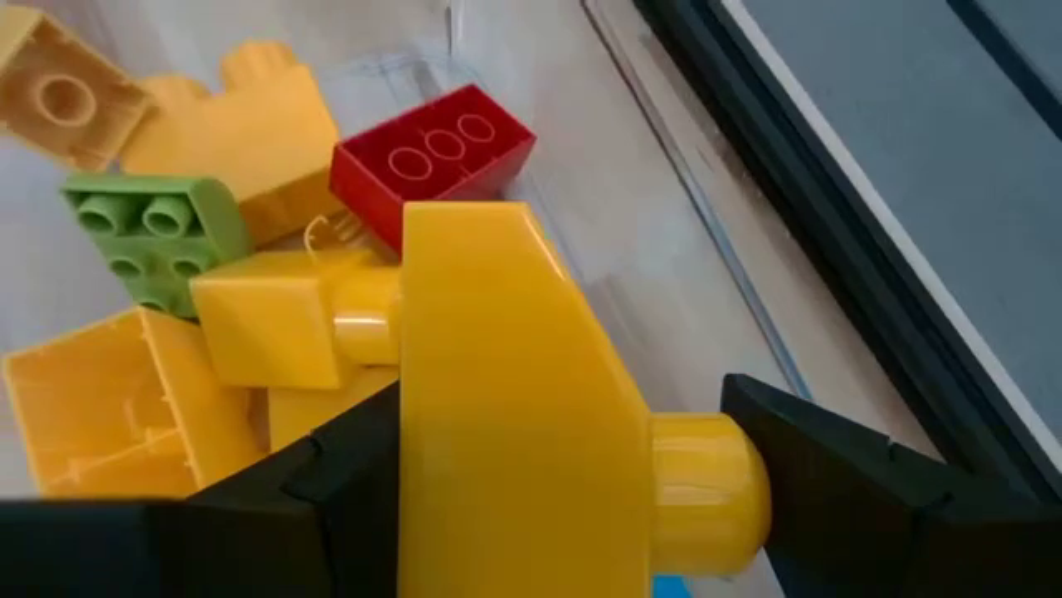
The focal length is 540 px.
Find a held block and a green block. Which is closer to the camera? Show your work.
Held block: pixel (500, 417), depth ≈ 7.8 cm
Green block: pixel (155, 235), depth ≈ 14.2 cm
Depths: 7.8 < 14.2
Closer to the camera: held block
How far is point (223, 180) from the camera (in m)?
0.163
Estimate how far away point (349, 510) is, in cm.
6.6
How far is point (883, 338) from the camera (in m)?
0.198
